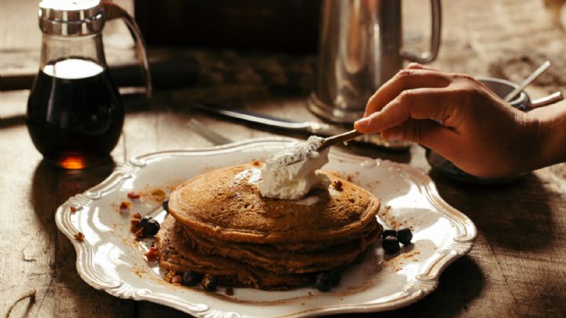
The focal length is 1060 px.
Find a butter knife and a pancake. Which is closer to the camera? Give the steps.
Butter knife: pixel (299, 126), depth ≈ 94.5 cm
Pancake: pixel (270, 216), depth ≈ 71.1 cm
Comparison: 71.1 < 94.5
Closer to the camera: pancake
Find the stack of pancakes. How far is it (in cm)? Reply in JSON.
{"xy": [263, 231], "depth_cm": 70.1}
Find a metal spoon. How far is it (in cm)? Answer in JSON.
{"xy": [527, 81], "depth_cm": 87.8}
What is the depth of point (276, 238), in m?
0.70
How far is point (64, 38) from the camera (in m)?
0.82
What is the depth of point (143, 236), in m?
0.76
